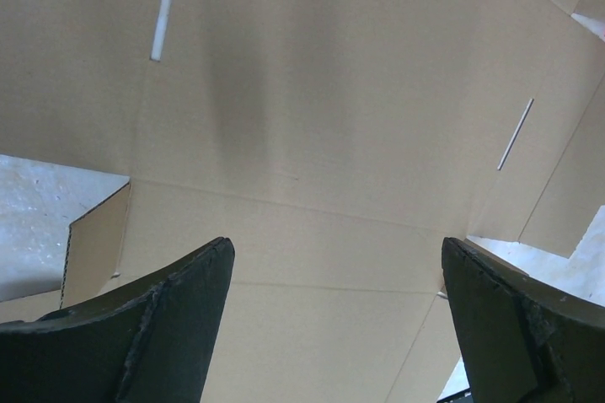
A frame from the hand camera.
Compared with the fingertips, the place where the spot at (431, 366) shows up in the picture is lower.
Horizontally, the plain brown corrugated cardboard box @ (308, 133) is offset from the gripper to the left.
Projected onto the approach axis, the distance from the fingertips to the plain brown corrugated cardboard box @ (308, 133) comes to 0.090 m.
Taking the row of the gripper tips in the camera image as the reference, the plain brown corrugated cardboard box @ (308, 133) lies above it.
